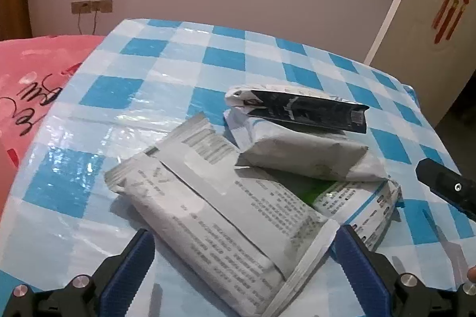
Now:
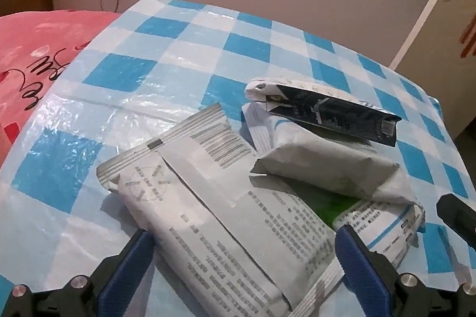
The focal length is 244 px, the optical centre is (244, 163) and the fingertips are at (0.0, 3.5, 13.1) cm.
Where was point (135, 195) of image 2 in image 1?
[140, 193]
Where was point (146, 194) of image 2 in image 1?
[150, 192]
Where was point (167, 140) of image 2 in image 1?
[161, 146]
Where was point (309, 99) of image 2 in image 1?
[281, 100]
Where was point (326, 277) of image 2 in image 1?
[313, 250]
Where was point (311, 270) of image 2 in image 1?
[298, 243]
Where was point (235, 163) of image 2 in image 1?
[221, 159]
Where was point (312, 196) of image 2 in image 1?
[293, 182]
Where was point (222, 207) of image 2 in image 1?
[215, 196]
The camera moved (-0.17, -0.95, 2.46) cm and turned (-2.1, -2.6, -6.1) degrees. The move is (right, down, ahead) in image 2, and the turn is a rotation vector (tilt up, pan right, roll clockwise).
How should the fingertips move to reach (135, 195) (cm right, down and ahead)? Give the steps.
In image 1: (140, 193)
Lens distortion: small
Corrected for the turn = (140, 193) rotated by (2.1, 2.6, 6.1) degrees = (151, 173)
Disparity in y = 173 - 195 = -22 px
Pixels from centre = 173 - 163 = 10 px
Depth = (focal length * move down - pixels from centre * move ahead) / disparity = (244 * (-0.95) - 10 * 2.46) / (-22) = (-231.8 - 24.6) / (-22) = -256.4 / (-22) = 11.7 cm
Right of the camera ~ -5.7 cm
Down from the camera ~ 1.7 cm
From the fingertips = (right, down, depth) - fingertips = (-5.7, 1.7, 11.7) - (0.0, 3.5, 13.1) = (-5.7, -1.8, -1.4) cm
Between the fingers? no
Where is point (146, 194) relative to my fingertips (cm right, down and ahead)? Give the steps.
In image 1: (150, 192)
Lens distortion: small
Corrected for the turn = (150, 192) rotated by (2.1, 2.6, 6.1) degrees = (161, 173)
Disparity in y = 173 - 194 = -21 px
Pixels from centre = 173 - 163 = 10 px
Depth = (focal length * move down - pixels from centre * move ahead) / disparity = (244 * (-0.95) - 10 * 2.46) / (-21) = (-231.8 - 24.6) / (-21) = -256.4 / (-21) = 12.2 cm
Right of the camera ~ -5.2 cm
Down from the camera ~ 1.7 cm
From the fingertips = (right, down, depth) - fingertips = (-5.2, 1.7, 12.2) - (0.0, 3.5, 13.1) = (-5.2, -1.8, -0.9) cm
Between the fingers? no
